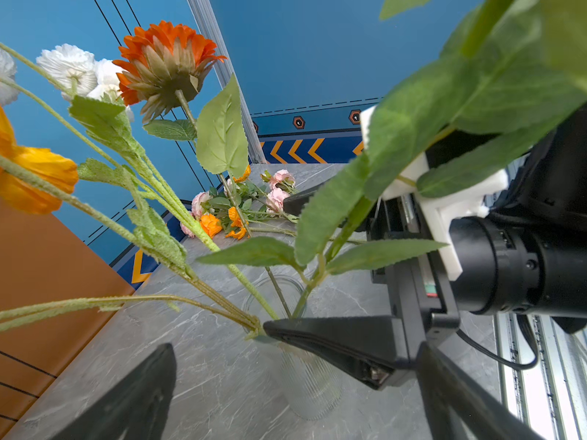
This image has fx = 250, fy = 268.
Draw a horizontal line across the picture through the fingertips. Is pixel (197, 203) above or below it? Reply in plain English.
Pixel (197, 203) appears above the fingertips in the picture.
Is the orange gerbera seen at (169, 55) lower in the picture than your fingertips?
No.
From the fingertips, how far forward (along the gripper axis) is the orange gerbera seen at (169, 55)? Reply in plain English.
Ignoring sideways offset, the orange gerbera seen at (169, 55) is ahead of the fingertips along the gripper's pointing direction by 177 mm.
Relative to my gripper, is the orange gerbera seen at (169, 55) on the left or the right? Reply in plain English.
To bring the tool in line with the orange gerbera seen at (169, 55), nudge it left.
